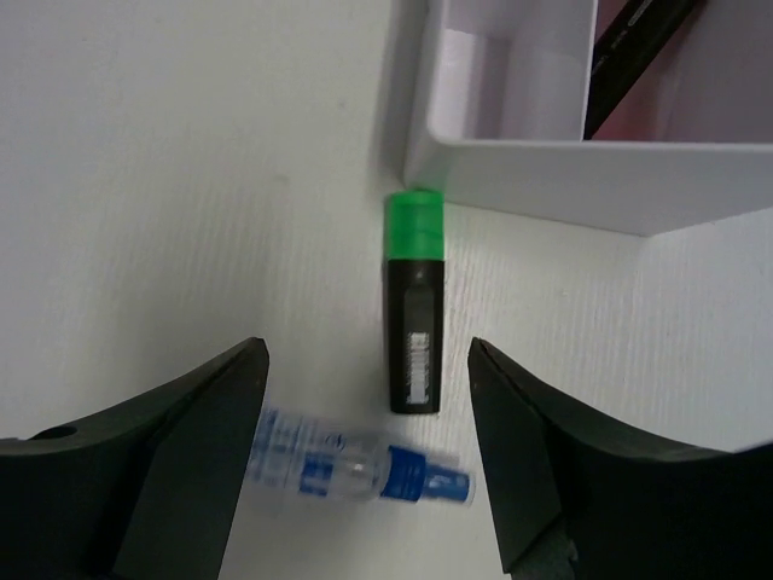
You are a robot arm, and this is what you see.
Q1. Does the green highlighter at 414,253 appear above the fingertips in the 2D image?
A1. yes

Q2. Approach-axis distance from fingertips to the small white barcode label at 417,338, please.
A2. 0.042 m

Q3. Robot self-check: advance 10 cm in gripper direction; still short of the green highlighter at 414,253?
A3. no

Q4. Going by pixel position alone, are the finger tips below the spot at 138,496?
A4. no

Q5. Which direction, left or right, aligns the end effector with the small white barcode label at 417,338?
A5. right

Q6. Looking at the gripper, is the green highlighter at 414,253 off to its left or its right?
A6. right

